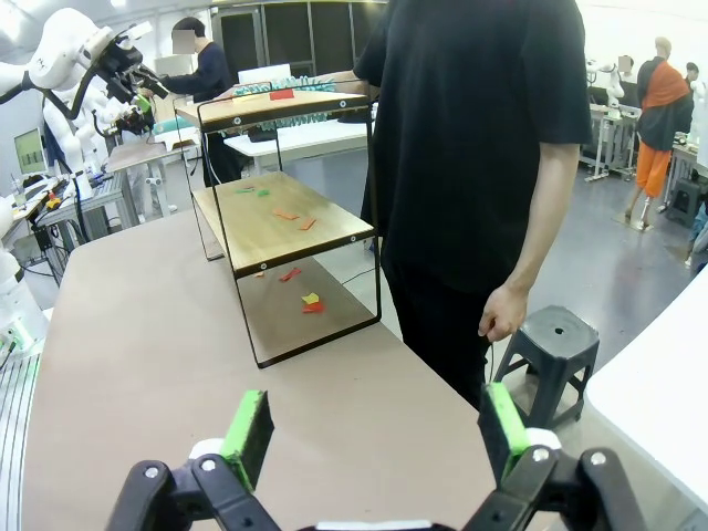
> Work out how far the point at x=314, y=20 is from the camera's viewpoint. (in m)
about 6.241 m
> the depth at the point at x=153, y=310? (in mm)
about 705 mm
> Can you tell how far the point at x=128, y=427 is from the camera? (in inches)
about 18.1 in
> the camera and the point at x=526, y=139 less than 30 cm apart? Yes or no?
no
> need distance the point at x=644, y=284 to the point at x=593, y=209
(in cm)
about 119.3 cm
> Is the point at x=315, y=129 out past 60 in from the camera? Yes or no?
yes
